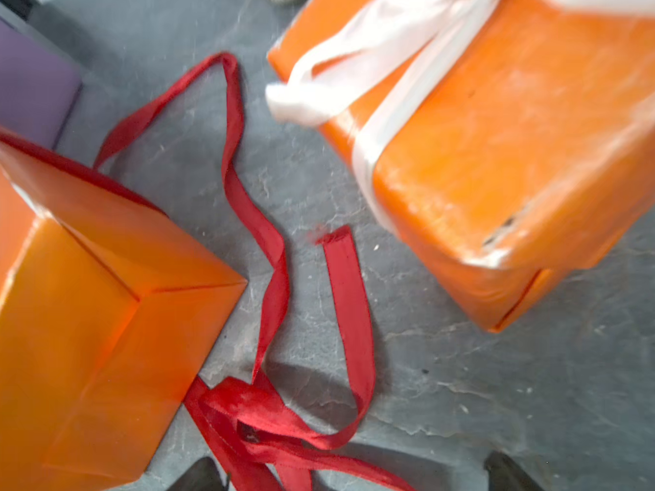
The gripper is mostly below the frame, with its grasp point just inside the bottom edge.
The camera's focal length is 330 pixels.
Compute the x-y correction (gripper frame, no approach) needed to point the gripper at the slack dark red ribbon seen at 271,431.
left: 0.042 metres and down: 0.048 metres

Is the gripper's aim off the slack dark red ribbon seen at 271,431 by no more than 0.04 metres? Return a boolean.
false

